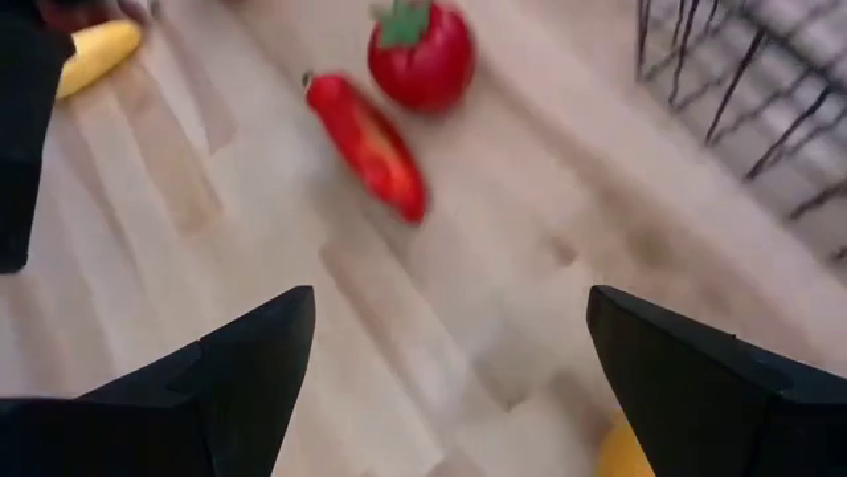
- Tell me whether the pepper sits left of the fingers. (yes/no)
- Yes
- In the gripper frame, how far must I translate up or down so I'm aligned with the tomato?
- 6.6 centimetres up
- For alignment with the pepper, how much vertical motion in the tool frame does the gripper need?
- 1.1 centimetres up
